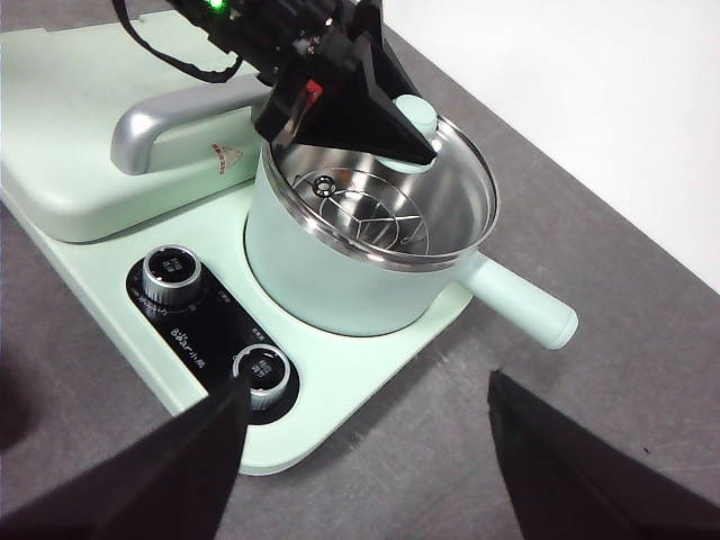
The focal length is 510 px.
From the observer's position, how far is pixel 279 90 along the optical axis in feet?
0.881

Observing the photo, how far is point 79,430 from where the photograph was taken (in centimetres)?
30.8

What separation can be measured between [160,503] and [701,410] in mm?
556

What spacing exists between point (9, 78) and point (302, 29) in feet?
0.728

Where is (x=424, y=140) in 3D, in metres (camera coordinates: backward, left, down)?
(-0.292, -0.032, -0.074)

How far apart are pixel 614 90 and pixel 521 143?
12.7 centimetres

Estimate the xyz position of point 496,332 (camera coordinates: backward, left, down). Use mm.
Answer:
(-470, -118, 59)

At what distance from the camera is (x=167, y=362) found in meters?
0.293

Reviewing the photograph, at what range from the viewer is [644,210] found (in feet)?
2.106

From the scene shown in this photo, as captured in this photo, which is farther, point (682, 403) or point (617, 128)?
point (617, 128)

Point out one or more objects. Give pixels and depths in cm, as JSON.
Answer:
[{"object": "small steamer", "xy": [339, 276], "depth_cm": 29.6}, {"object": "lid", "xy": [450, 169], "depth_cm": 35.6}]

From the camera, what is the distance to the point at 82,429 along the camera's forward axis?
1.011 ft

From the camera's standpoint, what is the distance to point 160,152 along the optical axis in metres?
0.324

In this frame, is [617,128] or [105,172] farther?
[617,128]

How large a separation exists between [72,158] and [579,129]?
57.3cm

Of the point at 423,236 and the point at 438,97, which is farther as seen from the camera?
the point at 438,97

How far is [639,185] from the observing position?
0.633 meters

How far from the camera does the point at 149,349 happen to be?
0.295 metres
